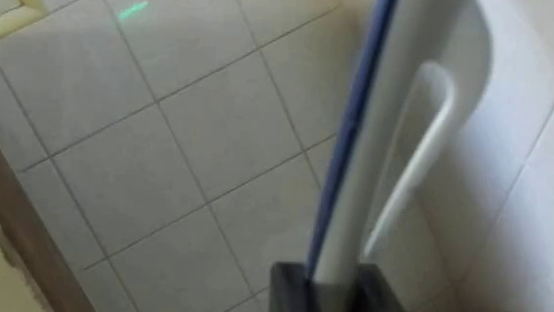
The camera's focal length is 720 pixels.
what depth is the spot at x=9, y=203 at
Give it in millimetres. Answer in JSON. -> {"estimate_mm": 431}
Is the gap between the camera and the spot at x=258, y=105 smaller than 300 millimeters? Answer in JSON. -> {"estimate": false}
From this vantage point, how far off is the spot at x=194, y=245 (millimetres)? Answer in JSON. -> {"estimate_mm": 677}
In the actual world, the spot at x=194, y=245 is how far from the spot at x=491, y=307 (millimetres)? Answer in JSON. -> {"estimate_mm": 303}
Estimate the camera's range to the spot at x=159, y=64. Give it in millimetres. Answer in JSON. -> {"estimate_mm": 640}
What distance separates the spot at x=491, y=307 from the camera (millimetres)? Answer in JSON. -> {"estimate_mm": 730}
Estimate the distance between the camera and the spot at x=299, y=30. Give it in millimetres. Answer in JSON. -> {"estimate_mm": 680}
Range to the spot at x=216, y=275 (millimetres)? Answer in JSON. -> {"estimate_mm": 691}
